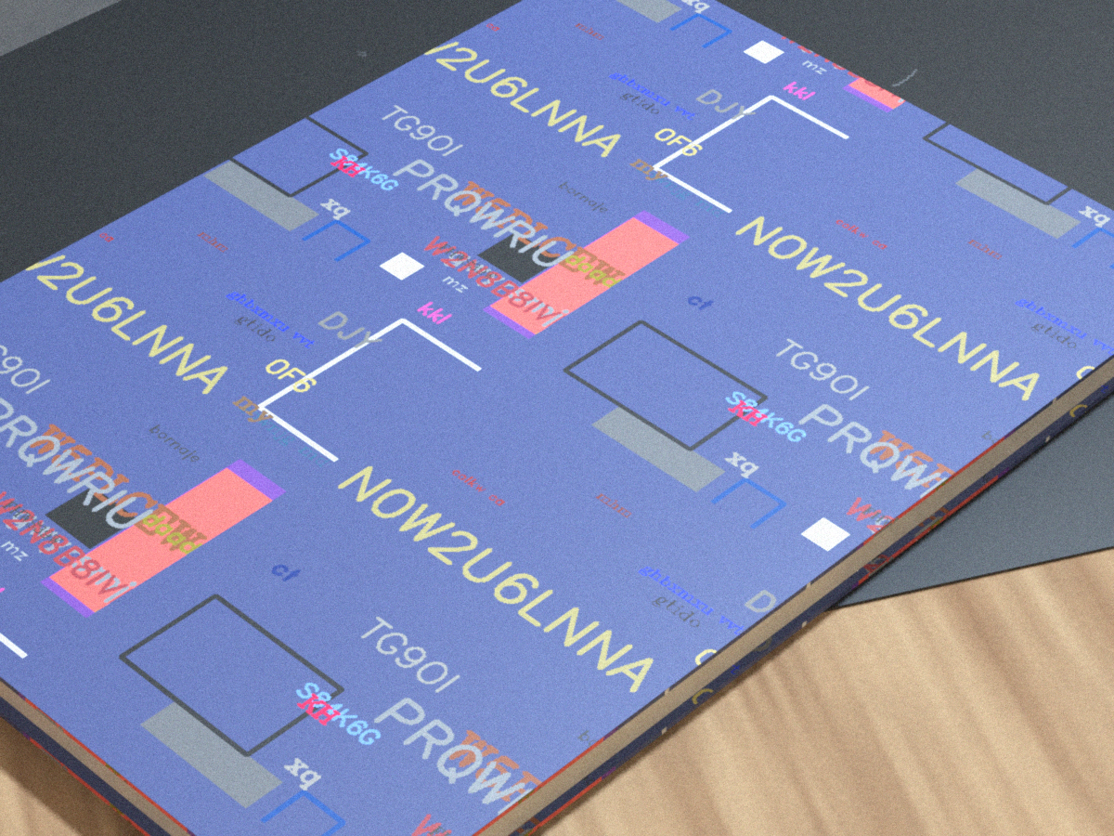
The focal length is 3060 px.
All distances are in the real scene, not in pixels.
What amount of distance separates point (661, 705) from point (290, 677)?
53mm

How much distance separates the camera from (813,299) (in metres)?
0.499

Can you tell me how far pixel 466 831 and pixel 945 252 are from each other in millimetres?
151

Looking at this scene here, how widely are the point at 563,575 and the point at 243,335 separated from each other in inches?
2.92

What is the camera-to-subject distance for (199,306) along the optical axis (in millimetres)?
493

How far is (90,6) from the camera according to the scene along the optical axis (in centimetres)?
57.2

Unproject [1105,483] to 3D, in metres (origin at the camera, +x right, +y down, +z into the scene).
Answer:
(0.086, 0.010, 0.480)

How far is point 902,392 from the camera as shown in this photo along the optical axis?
481 mm

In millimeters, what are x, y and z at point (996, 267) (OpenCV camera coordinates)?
(73, -25, 507)

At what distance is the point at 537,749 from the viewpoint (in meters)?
0.421

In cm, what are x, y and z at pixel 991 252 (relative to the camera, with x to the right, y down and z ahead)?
(7.3, -2.8, 51.0)

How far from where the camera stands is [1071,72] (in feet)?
1.862

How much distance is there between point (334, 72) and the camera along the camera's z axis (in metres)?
0.561

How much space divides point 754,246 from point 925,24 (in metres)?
0.091

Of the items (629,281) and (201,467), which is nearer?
(201,467)

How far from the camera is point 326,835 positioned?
1.339ft

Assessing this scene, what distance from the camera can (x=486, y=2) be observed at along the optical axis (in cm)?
58.0

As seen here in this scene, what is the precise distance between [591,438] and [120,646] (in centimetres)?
8.2

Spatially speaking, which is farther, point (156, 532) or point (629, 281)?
point (629, 281)

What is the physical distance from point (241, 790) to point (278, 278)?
113 mm

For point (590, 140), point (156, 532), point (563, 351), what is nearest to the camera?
point (156, 532)

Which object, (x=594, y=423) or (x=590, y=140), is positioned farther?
(x=590, y=140)

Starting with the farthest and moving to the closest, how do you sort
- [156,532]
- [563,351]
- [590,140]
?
[590,140]
[563,351]
[156,532]
